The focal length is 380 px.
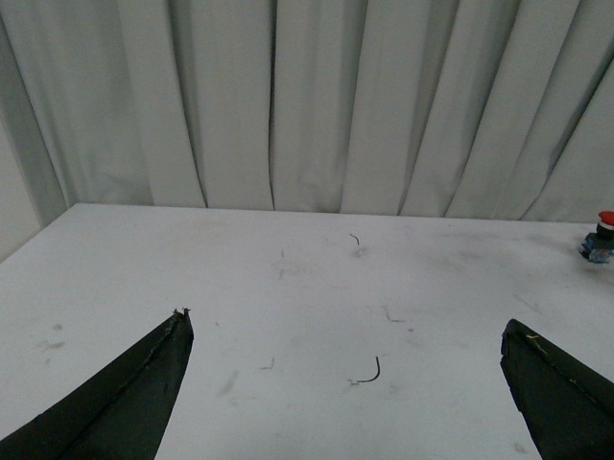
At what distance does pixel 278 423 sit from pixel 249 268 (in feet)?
0.805

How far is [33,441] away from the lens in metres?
0.059

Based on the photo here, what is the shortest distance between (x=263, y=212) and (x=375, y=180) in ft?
0.681

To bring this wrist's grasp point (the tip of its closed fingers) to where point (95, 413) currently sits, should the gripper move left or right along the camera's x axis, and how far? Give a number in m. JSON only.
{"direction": "left", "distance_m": 0.045}

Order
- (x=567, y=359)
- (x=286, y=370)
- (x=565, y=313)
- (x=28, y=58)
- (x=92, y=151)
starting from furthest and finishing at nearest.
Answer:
(x=92, y=151) → (x=28, y=58) → (x=565, y=313) → (x=286, y=370) → (x=567, y=359)

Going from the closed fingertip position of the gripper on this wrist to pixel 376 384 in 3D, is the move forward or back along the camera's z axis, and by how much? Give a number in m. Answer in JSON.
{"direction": "forward", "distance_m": 0.287}

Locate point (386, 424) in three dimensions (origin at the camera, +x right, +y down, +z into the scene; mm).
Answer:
(73, 174, 352)

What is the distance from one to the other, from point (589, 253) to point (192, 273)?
60.8 centimetres

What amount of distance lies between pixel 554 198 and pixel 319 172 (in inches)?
16.40

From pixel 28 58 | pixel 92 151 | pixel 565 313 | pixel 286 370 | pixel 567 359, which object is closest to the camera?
pixel 567 359

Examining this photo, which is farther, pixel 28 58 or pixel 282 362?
pixel 28 58

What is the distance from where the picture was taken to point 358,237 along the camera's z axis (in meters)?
0.636

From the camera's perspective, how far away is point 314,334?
0.446 meters

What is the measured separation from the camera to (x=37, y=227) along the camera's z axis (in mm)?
619

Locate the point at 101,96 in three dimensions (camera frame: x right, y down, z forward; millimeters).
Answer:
(-314, -213, 580)

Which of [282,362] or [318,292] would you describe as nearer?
[282,362]

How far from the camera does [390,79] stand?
0.544m

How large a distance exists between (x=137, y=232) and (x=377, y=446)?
1.595 feet

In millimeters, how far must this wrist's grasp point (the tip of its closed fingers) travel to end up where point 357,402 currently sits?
306

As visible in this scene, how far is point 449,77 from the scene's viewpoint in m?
0.546

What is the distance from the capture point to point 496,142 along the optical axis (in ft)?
1.941

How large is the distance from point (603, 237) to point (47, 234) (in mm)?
872

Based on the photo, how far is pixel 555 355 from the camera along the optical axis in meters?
0.084

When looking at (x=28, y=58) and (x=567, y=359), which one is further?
(x=28, y=58)

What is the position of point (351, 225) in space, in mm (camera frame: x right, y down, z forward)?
(78, -18, 669)

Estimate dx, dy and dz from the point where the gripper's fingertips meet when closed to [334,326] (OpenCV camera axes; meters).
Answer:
(0.024, 0.087, 0.358)

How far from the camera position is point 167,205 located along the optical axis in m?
0.693
